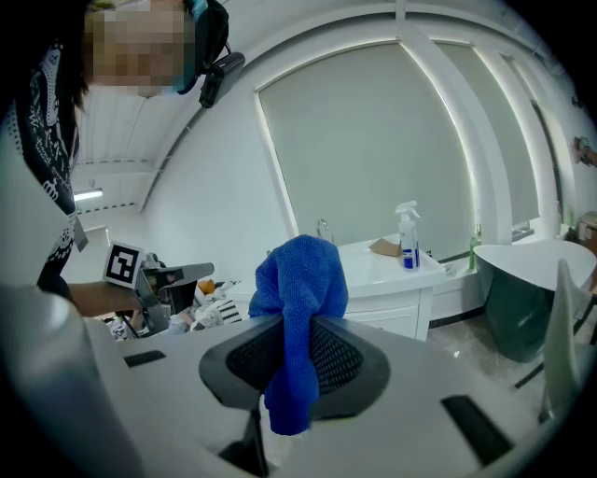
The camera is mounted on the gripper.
Operator: distance from camera to the blue cloth located at [300, 270]?
Robot: approx. 9.8 centimeters
Operator: What's the depth to the sink cabinet located at [384, 314]?
Robot: approx. 46.8 centimeters
Operator: Give the depth of pixel [315, 221] relative to the camera.
Robot: approx. 114.7 centimeters
Operator: How far is pixel [187, 250] beyond pixel [426, 217] as seen from the camera?
Robot: approx. 86.0 centimeters
Operator: Assess if pixel [259, 224] is at a larger distance from the camera than pixel [207, 269]. Return a boolean.
Robot: true
